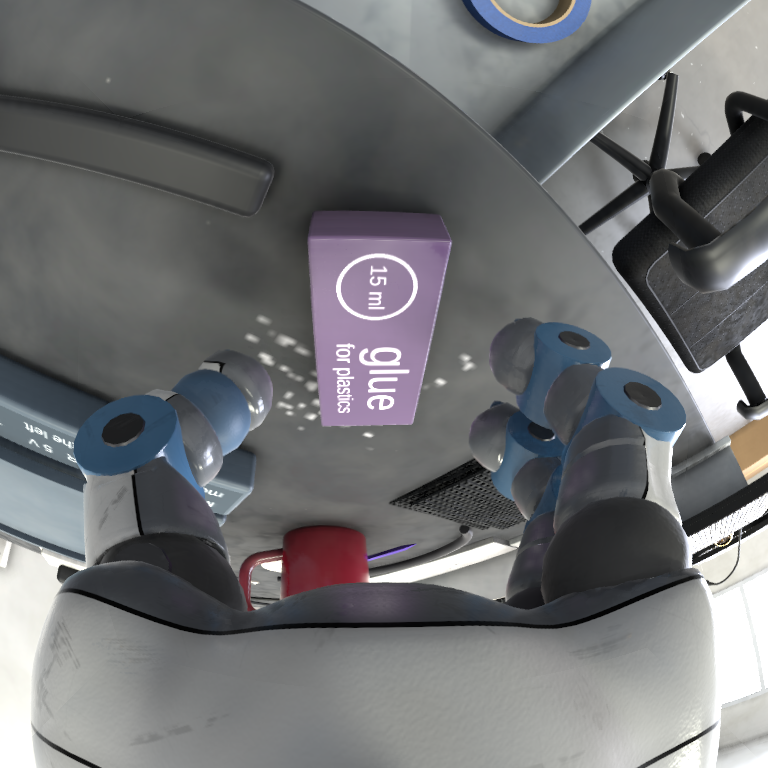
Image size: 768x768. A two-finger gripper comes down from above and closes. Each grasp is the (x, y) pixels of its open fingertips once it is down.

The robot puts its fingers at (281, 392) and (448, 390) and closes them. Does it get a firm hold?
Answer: Yes

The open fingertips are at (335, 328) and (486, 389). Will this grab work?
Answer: No

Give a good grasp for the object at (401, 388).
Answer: [[286, 327], [452, 326]]

